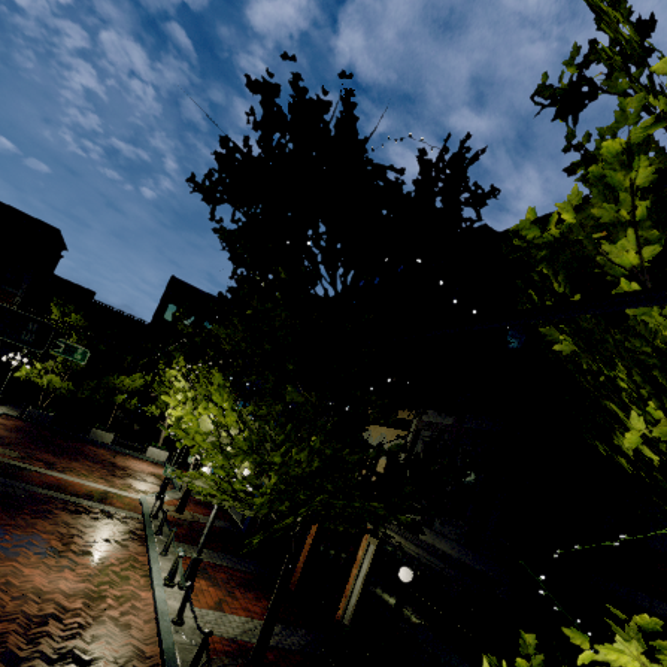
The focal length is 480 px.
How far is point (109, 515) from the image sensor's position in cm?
1611

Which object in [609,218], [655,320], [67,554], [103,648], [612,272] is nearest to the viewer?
[655,320]

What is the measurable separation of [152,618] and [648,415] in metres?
11.0

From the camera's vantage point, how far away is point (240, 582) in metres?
13.7

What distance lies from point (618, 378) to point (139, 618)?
10.9 metres

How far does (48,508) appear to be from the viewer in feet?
48.0

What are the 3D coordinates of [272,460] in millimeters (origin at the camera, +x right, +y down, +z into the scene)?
(-950, 2004, 7272)

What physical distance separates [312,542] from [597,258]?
14.5 meters

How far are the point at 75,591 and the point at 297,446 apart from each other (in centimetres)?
686

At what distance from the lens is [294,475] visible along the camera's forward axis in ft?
23.1

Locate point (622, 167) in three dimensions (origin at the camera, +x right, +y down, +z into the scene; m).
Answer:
(1.39, -0.78, 2.37)

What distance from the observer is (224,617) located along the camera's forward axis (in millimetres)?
10799

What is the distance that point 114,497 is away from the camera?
18.7 m

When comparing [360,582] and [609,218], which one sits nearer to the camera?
[609,218]

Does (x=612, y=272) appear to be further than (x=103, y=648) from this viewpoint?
No

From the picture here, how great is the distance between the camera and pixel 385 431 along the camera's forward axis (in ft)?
47.9

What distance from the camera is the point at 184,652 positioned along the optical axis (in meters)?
8.57

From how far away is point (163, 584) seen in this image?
11441mm

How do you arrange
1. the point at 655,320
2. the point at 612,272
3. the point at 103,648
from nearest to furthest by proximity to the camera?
1. the point at 655,320
2. the point at 612,272
3. the point at 103,648

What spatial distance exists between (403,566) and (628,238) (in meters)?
10.3

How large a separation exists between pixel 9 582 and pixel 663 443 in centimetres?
1166

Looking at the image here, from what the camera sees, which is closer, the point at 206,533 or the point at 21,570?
the point at 21,570

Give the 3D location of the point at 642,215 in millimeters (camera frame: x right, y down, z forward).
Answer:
(1478, -548, 2326)
